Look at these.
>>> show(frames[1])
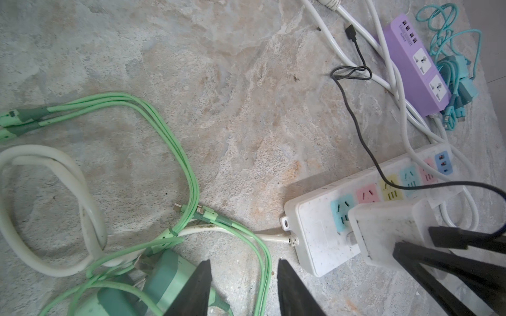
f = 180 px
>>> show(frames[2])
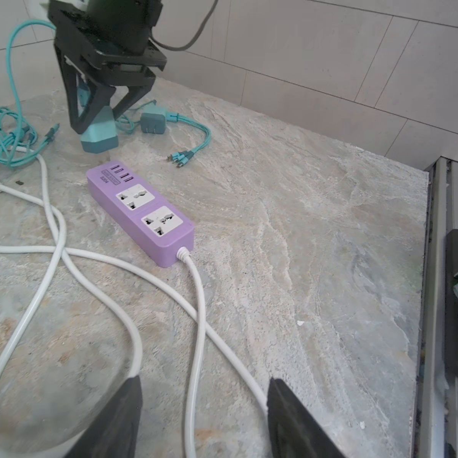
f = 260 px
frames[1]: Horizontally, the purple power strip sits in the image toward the right.
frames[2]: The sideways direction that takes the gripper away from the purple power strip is right.
